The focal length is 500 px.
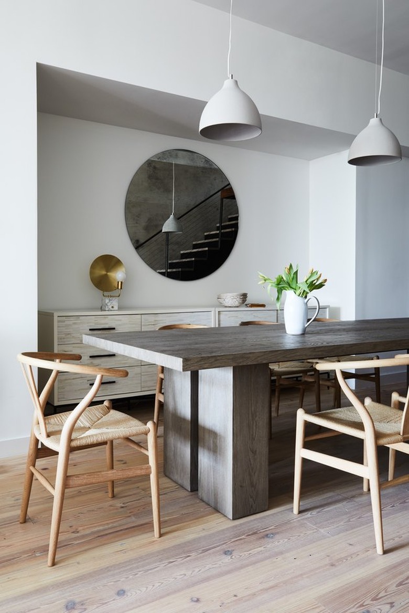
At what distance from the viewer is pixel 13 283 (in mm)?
2998

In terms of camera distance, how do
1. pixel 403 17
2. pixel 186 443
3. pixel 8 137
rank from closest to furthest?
1. pixel 186 443
2. pixel 8 137
3. pixel 403 17

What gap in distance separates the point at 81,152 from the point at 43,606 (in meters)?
3.51

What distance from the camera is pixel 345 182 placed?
518 cm

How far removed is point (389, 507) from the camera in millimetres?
2258

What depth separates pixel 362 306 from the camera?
17.0ft

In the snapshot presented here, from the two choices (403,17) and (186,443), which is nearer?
(186,443)

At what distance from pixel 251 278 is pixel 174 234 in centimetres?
104

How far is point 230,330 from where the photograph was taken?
2877mm

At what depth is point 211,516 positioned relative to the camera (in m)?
2.17

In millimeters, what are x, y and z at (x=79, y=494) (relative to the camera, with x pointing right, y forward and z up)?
(-598, 2414, -903)

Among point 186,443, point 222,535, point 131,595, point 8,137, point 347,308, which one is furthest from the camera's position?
point 347,308

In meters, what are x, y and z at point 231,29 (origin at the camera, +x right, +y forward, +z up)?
(0.20, 3.81, 2.10)

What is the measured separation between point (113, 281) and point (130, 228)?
0.52 m

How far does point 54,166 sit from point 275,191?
237 centimetres

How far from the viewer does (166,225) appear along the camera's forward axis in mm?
4613

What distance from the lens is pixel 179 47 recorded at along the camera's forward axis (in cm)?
356

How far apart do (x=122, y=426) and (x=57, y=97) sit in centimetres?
267

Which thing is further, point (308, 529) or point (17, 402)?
point (17, 402)

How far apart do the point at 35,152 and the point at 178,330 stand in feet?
4.60

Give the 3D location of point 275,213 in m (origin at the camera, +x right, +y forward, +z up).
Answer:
(0.76, 5.39, 0.99)

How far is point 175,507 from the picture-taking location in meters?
2.25

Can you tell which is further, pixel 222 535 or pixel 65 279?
pixel 65 279
